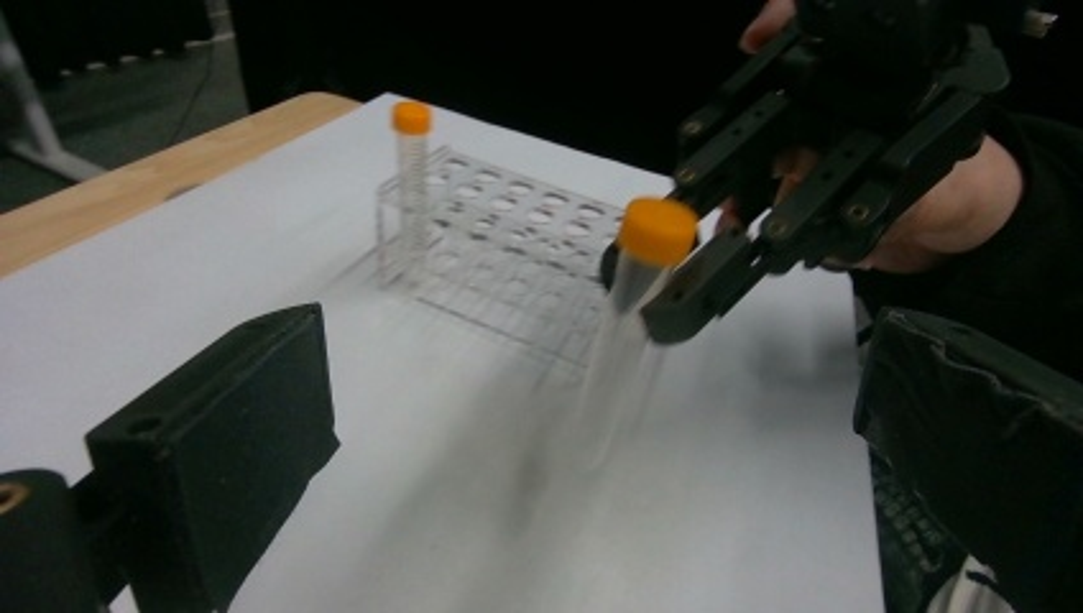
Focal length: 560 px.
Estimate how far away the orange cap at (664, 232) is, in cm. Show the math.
Actual size ≈ 2.1 cm
Opposite edges: (623, 219), (693, 242)
Apparent size = √((693 − 623)² + (242 − 219)²) = 74 px
Distance = focal length × actual size ÷ apparent size = 560 × 2.1 ÷ 74 = 15.9 cm
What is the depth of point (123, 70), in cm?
200.4
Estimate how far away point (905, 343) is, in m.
0.08
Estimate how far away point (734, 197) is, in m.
0.21
